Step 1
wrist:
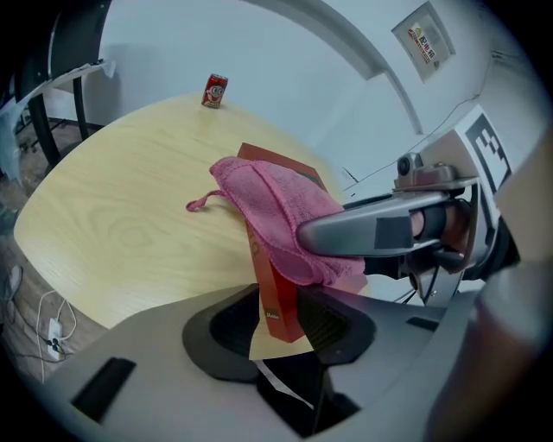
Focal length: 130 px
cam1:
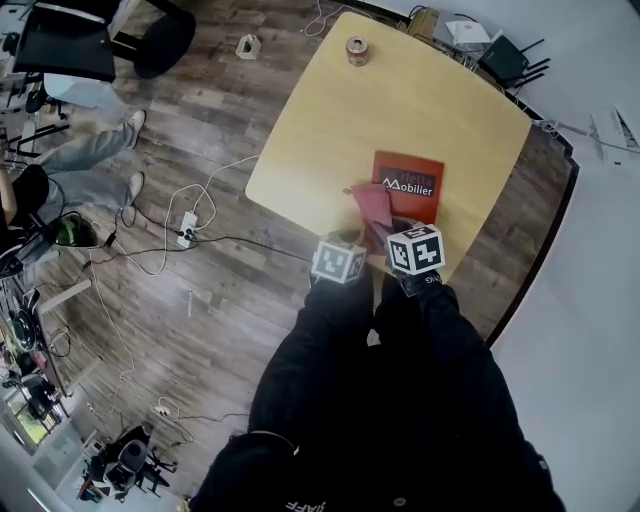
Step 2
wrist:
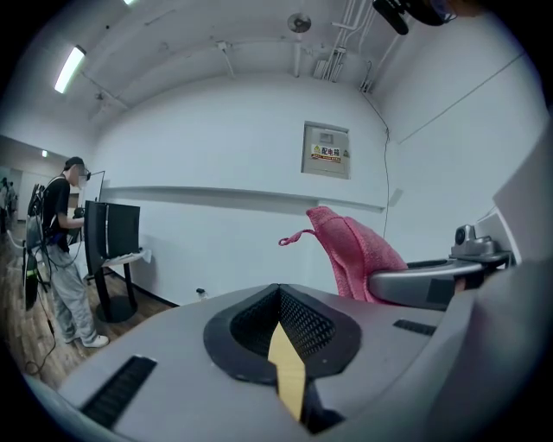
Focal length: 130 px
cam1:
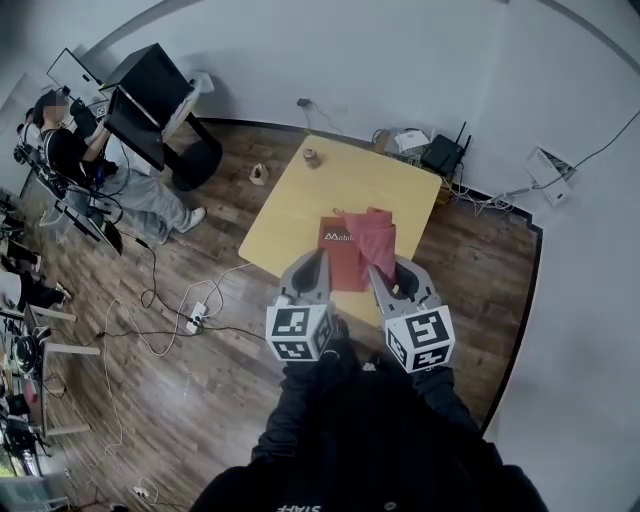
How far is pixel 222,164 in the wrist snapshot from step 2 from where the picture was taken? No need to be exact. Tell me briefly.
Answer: Approximately 1.10 m.
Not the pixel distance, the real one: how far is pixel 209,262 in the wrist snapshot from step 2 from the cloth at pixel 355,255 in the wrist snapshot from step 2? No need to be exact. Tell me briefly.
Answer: Straight line: 1.39 m.
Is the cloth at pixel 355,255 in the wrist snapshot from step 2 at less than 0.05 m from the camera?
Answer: no
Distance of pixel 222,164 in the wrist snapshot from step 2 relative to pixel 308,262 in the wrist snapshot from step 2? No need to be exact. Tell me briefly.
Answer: Around 1.23 m.
